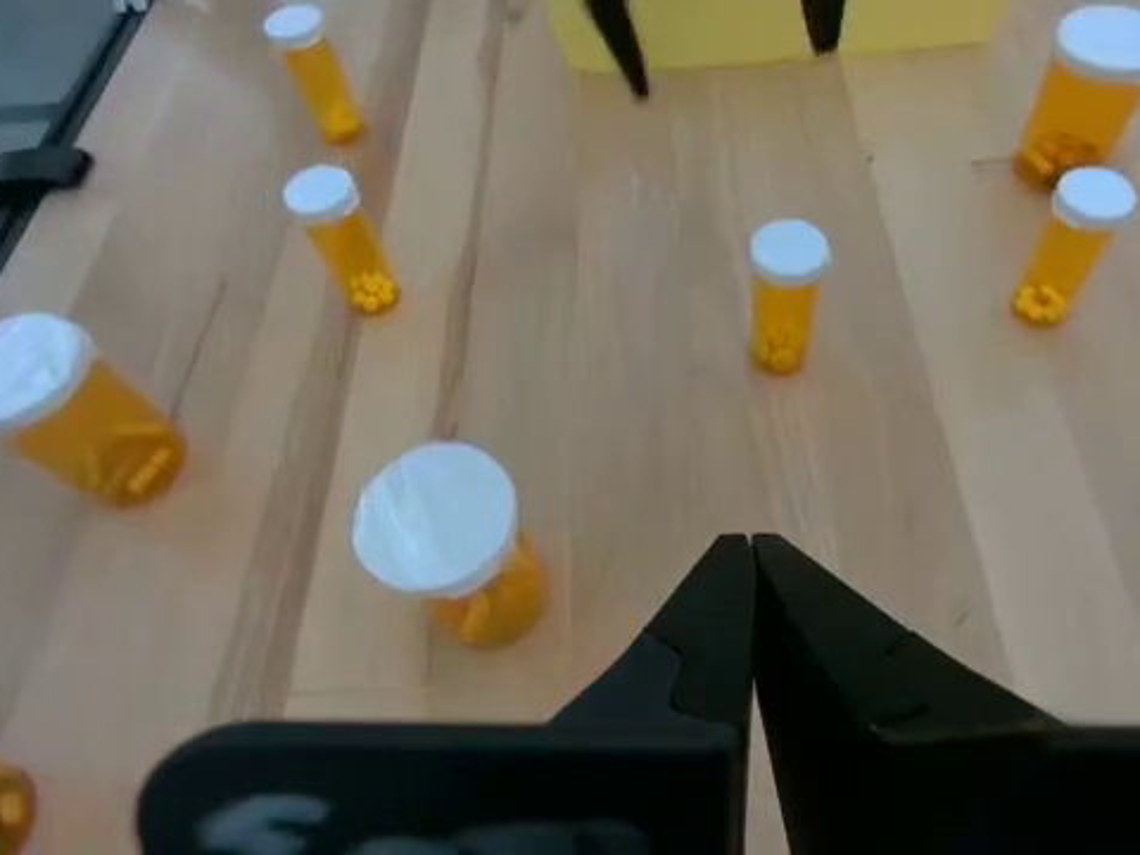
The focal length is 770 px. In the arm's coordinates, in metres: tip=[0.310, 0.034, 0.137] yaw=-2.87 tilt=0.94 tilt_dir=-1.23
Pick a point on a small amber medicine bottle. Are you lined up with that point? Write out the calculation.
Small amber medicine bottle: pixel (442, 547)
Where the gripper would land if lowered vertically: (747, 754)
Error right in the picture ≈ -0.079 m
Error up in the picture ≈ 0.041 m
Picture right, in the arm's axes = (cos(yaw), sin(yaw)) = (cos(-2.87), sin(-2.87)) = (-0.963, -0.268)
Picture up, in the arm's axes = (-sin(yaw), cos(yaw)) = (0.268, -0.963)
Move = error right * picture right + error up * picture up = -0.079 * (-0.963, -0.268) + 0.041 * (0.268, -0.963) = (0.087, -0.018) m
Goal = tip + move = (0.310, 0.034) + (0.087, -0.018) = (0.397, 0.016) m
Distance to move = sqrt(0.087^2 + (-0.018)^2) = 0.089 m
Lined up (within 0.02 m)? 0.089 >= 0.02, so no
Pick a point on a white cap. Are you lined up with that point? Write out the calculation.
White cap: pixel (10, 378)
Where the gripper would land if lowered vertically: (747, 754)
Error right in the picture ≈ -0.230 m
Error up in the picture ≈ 0.100 m
Picture right, in the arm's axes = (cos(yaw), sin(yaw)) = (cos(-2.87), sin(-2.87)) = (-0.963, -0.268)
Picture up, in the arm's axes = (-sin(yaw), cos(yaw)) = (0.268, -0.963)
Move = error right * picture right + error up * picture up = -0.230 * (-0.963, -0.268) + 0.100 * (0.268, -0.963) = (0.248, -0.035) m
Goal = tip + move = (0.310, 0.034) + (0.248, -0.035) = (0.558, -0.001) m
Distance to move = sqrt(0.248^2 + (-0.035)^2) = 0.250 m
Lined up (within 0.02 m)? 0.250 >= 0.02, so no
